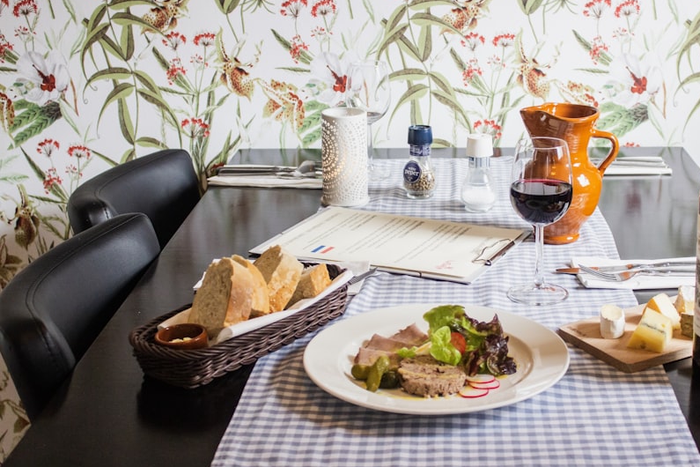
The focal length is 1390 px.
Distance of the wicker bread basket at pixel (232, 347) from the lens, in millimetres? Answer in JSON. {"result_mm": 1396}
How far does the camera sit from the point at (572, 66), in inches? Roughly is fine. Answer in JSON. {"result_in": 99}
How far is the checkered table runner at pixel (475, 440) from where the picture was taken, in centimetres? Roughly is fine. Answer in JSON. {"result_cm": 129}
